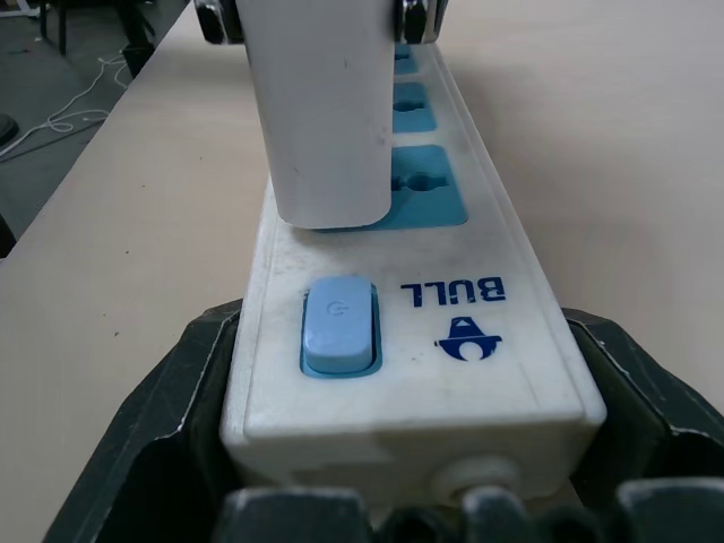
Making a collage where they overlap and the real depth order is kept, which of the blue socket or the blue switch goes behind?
the blue socket
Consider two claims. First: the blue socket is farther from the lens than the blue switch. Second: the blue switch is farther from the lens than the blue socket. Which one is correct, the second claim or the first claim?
the first claim
